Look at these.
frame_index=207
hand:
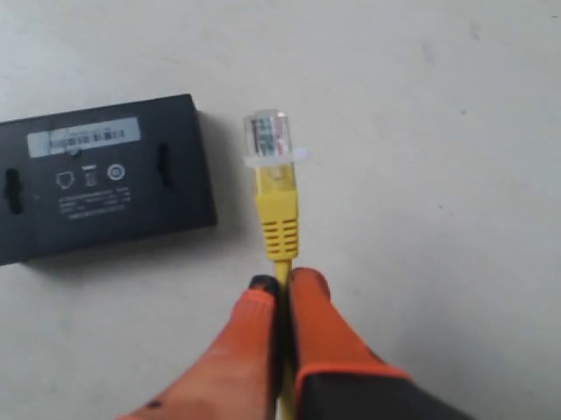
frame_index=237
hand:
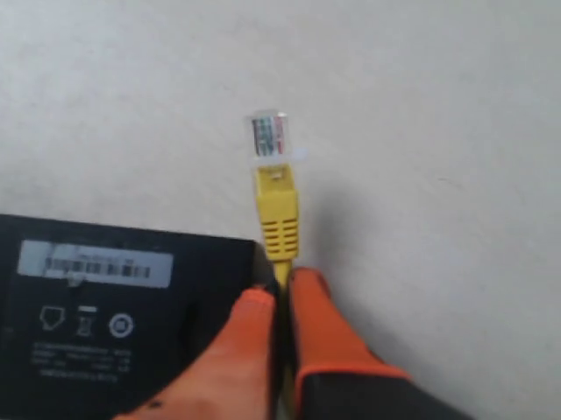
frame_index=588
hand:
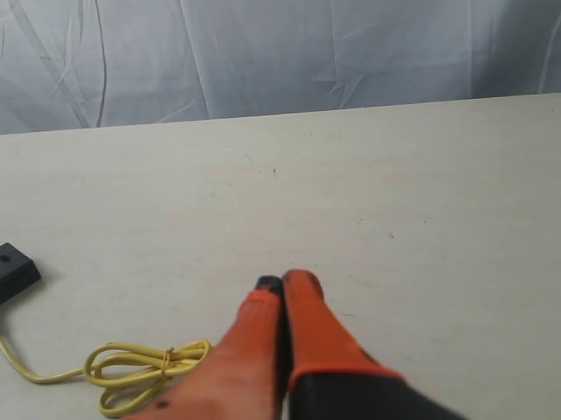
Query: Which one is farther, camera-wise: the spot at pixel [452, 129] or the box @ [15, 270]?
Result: The spot at pixel [452, 129]
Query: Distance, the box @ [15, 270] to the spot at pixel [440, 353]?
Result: Around 364 mm
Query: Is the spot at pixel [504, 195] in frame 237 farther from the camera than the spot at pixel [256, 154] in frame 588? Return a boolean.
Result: False
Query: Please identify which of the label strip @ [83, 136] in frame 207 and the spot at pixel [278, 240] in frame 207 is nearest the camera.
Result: The spot at pixel [278, 240] in frame 207
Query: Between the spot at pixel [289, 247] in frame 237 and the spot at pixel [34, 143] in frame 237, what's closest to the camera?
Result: The spot at pixel [289, 247] in frame 237
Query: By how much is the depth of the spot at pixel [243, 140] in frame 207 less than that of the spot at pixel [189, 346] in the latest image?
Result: 114 mm
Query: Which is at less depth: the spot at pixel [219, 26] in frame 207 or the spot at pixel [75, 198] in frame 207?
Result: The spot at pixel [75, 198] in frame 207
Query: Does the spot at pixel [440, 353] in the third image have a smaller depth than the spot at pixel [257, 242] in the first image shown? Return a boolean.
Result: False
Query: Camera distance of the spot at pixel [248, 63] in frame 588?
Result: Around 762 mm
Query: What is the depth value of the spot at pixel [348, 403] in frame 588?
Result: Around 61 mm
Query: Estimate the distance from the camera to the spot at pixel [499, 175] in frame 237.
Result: Around 151 mm
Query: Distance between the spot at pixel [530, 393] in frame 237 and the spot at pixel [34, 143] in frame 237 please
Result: Around 182 mm
